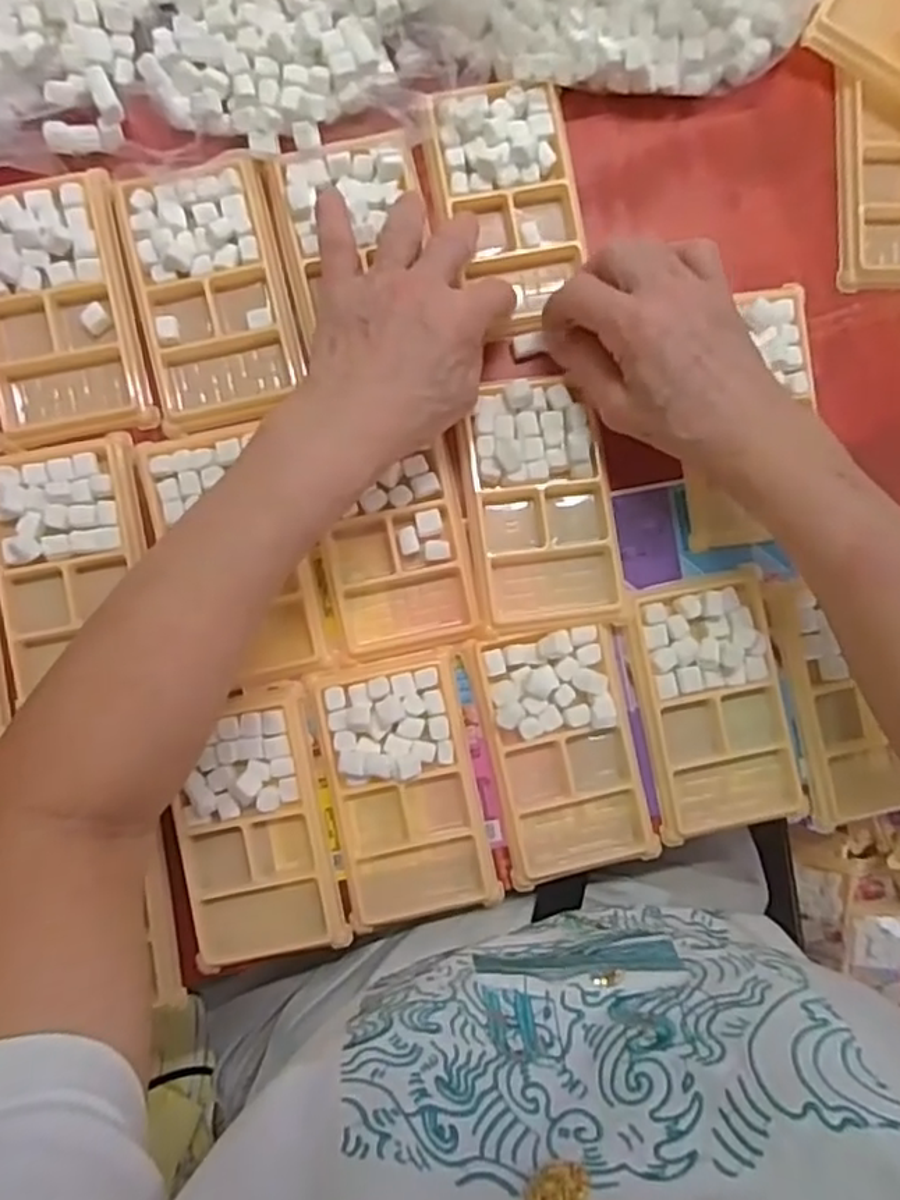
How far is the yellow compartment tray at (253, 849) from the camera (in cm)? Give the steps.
Endpoints: (234, 696), (286, 955)
Real size ≈ 13.8 cm
Size in pixels = √((286 − 234)² + (955 − 696)²) = 264 px
Focal length ≈ 820 px
Distance = focal length × real size / size in pixels = 820 × 13.8 / 264 = 42.9 cm
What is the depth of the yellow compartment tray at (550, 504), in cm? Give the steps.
Endpoints: (516, 379), (555, 624)
Real size ≈ 13.3 cm
Size in pixels = √((555 − 516)² + (624 − 379)²) = 248 px
Distance = focal length × real size / size in pixels = 820 × 13.3 / 248 = 44.0 cm
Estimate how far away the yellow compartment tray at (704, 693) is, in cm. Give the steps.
Endpoints: (686, 581), (734, 827)
Real size ≈ 13.5 cm
Size in pixels = √((734 − 686)² + (827 − 581)²) = 251 px
Distance = focal length × real size / size in pixels = 820 × 13.5 / 251 = 44.1 cm
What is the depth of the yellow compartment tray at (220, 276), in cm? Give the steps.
Endpoints: (178, 169), (235, 423)
Real size ≈ 13.8 cm
Size in pixels = √((235 − 178)² + (423 − 169)²) = 260 px
Distance = focal length × real size / size in pixels = 820 × 13.8 / 260 = 43.5 cm
